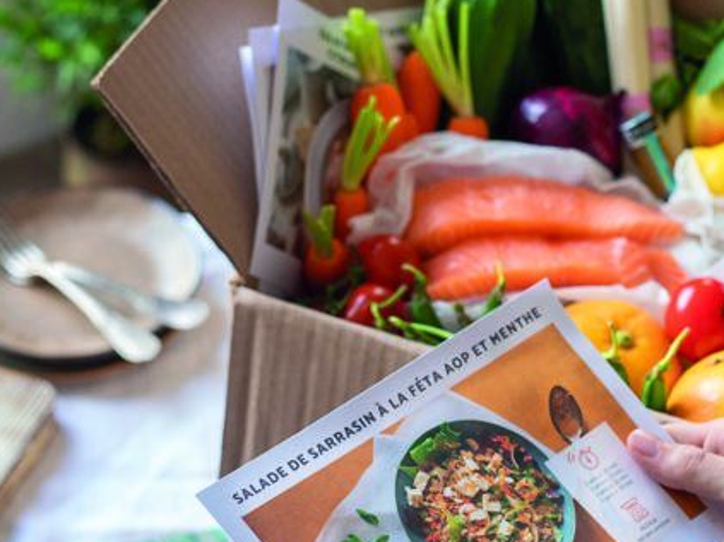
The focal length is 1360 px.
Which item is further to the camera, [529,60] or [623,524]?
[529,60]

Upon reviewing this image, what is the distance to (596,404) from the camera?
35.9 inches

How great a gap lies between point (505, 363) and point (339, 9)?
0.46 metres

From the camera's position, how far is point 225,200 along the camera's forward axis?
1.06 metres

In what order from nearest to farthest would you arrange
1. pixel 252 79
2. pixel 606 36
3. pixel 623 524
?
pixel 623 524, pixel 252 79, pixel 606 36

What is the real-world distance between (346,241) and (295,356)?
220 millimetres

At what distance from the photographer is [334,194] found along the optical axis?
1.18 m

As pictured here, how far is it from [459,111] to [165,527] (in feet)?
1.53

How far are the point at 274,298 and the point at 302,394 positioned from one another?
0.09 metres

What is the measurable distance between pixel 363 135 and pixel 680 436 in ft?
1.30

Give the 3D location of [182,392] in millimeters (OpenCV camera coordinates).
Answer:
(-172, 118, 1340)

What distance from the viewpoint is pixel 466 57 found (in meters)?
1.26

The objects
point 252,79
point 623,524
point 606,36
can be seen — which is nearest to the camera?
point 623,524

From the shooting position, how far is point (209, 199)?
1.04 m

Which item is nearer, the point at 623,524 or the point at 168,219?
the point at 623,524

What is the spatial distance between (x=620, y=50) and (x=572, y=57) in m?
0.06

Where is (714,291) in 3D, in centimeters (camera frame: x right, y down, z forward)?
(28, 2, 104)

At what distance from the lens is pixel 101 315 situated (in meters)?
1.35

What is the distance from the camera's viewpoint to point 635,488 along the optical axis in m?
0.89

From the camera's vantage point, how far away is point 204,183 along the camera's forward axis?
1041 mm

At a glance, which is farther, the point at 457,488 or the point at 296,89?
the point at 296,89

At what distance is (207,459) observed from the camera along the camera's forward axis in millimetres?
1285

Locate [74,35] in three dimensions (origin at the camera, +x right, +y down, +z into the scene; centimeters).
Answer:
(-41, -34, 205)
